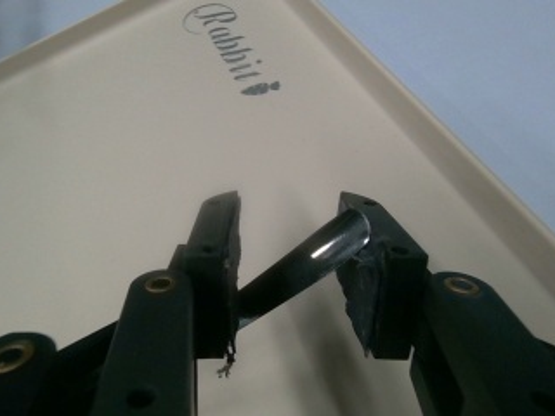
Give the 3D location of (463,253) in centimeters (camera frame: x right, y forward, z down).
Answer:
(6.4, 13.3, 1.6)

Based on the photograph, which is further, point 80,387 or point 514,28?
point 514,28

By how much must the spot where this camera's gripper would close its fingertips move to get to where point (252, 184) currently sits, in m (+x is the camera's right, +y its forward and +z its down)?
(-0.012, 0.052, -0.017)

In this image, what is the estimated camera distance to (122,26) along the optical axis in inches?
9.84

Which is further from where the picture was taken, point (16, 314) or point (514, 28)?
point (514, 28)

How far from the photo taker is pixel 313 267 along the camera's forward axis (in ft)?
0.27

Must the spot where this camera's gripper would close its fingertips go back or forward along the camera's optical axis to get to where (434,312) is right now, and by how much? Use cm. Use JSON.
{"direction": "back", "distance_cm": 4.4}

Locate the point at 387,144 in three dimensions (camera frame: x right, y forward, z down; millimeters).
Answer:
(46, 161, -27)

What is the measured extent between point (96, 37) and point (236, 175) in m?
0.17

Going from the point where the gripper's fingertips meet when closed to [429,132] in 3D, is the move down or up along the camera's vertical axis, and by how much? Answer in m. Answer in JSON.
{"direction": "up", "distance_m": 0.036}

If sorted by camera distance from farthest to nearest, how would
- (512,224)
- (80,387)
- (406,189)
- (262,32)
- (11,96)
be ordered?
(11,96) > (262,32) > (406,189) > (512,224) > (80,387)

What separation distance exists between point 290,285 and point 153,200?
10.9cm

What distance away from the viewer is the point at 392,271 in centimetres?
7.4

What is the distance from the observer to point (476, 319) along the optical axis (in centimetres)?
6.4

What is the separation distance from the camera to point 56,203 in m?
0.18

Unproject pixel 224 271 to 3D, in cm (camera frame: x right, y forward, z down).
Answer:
(-1.1, 7.5, 1.3)

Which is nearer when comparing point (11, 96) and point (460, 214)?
point (460, 214)

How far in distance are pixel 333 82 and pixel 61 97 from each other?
16.7cm

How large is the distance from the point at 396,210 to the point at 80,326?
0.436 feet

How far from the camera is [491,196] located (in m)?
0.13

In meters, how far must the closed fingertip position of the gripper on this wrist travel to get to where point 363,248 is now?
0.03

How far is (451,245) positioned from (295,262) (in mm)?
77

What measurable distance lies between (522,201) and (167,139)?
156mm

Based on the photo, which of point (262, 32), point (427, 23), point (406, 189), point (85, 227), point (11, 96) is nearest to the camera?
point (406, 189)

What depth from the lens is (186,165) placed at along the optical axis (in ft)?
0.58

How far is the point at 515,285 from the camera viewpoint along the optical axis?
0.411ft

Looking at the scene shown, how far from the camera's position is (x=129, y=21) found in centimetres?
25.0
